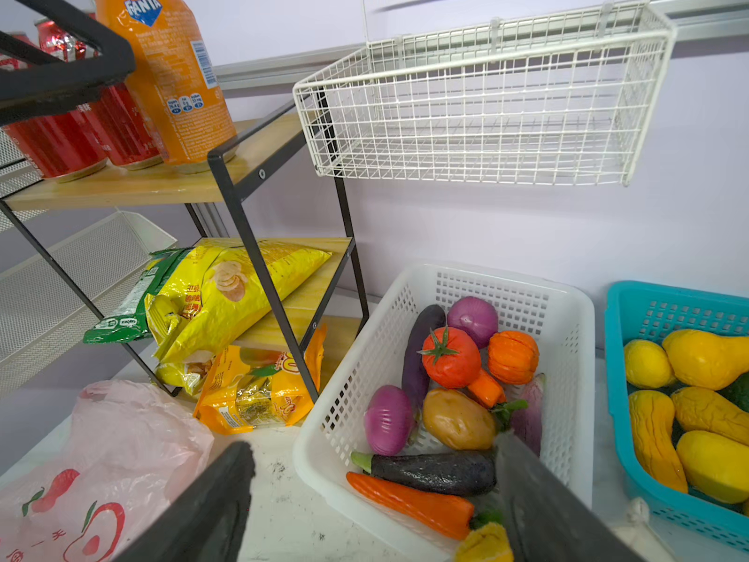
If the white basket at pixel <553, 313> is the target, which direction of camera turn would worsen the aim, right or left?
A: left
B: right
A
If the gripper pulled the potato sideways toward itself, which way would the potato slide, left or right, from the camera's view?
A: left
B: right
A
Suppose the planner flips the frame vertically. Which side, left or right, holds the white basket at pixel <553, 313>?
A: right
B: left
A
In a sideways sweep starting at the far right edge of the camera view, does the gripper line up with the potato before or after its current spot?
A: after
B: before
B
